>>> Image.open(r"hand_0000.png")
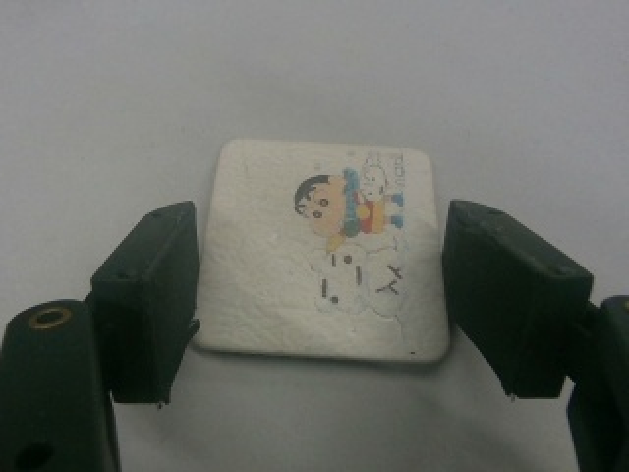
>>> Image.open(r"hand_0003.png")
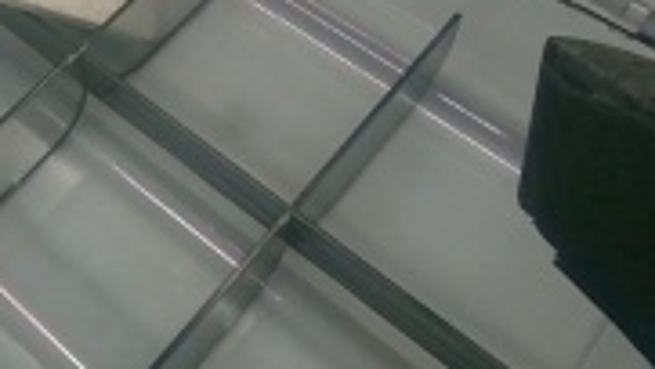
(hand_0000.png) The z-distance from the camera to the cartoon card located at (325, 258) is 92 mm.
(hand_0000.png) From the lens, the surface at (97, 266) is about 103 mm away.
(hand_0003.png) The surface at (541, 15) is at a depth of 164 mm.
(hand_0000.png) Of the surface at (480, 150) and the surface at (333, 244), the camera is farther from the surface at (480, 150).
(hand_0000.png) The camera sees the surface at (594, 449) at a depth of 64 mm.
